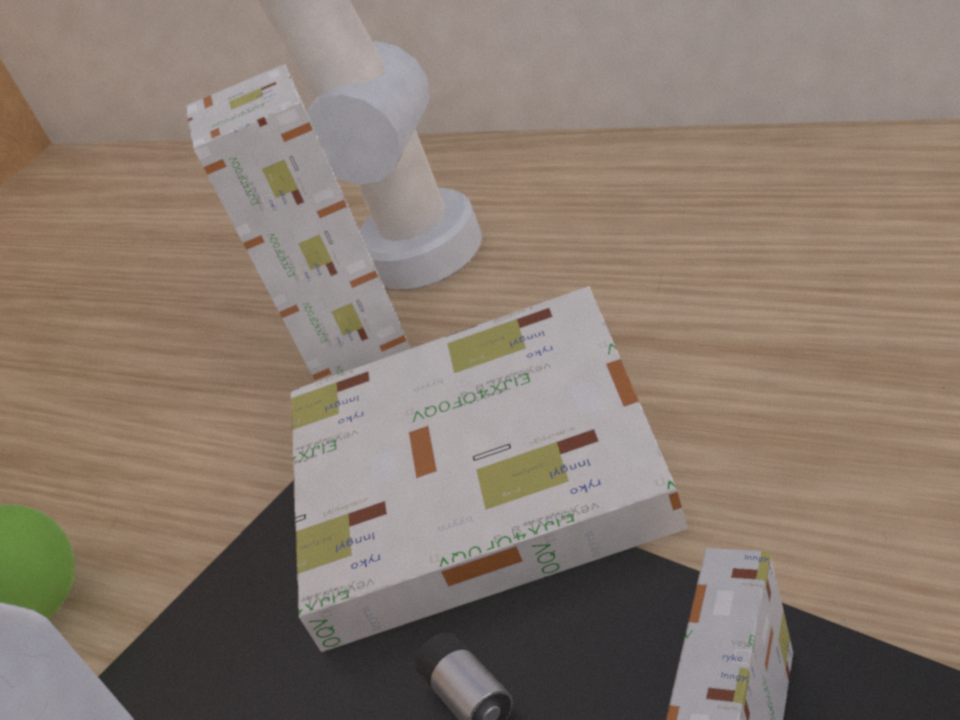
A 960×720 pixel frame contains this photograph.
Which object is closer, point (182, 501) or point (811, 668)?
point (811, 668)

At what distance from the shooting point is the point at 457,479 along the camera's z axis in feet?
2.14

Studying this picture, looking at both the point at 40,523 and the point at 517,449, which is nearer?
the point at 517,449

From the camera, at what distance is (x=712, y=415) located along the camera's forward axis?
0.68 meters

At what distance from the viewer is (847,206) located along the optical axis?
0.79 m

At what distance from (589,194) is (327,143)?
8.54 inches

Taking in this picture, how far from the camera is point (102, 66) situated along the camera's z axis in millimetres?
1220

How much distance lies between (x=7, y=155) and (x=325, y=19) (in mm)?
690

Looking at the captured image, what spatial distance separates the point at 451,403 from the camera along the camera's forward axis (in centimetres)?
70.5

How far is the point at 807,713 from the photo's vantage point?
0.52 m

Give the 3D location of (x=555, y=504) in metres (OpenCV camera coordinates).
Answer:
(0.040, 0.077, 0.614)

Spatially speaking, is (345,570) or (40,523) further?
(40,523)

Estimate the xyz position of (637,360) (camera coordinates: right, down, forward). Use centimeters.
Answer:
(10.1, 0.0, 73.7)

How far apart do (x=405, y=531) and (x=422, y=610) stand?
4.4cm

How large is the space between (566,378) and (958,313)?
0.770ft

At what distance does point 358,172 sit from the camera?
823mm

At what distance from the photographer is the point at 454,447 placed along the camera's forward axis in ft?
2.21
